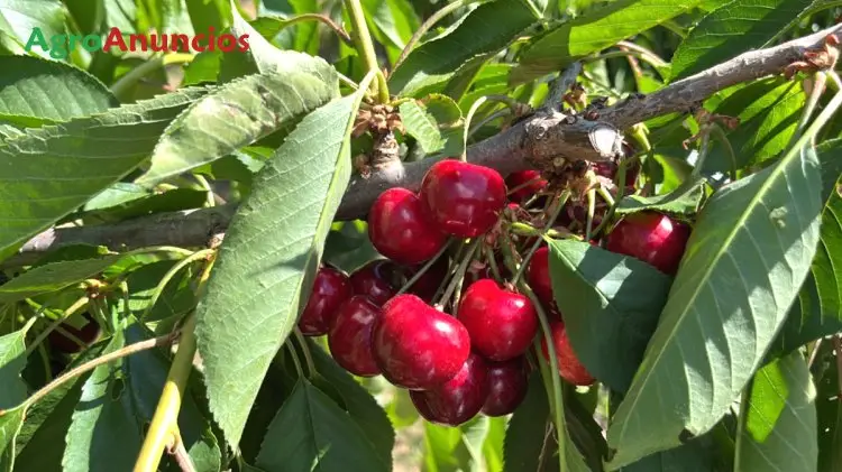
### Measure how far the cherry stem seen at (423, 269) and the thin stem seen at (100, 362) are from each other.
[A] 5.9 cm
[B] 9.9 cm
[B] 9.9 cm

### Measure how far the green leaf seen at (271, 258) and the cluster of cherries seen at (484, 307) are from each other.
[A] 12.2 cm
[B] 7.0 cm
[B] 7.0 cm

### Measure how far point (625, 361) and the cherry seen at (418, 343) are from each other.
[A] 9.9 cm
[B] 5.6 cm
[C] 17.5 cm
[B] 5.6 cm

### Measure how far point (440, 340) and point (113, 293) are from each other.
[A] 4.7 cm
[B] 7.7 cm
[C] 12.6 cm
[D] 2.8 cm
[C] 12.6 cm

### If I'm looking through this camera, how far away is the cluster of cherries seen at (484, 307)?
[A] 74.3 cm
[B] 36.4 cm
[B] 36.4 cm

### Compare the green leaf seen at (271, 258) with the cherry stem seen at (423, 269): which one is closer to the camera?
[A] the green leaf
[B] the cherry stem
[A] the green leaf

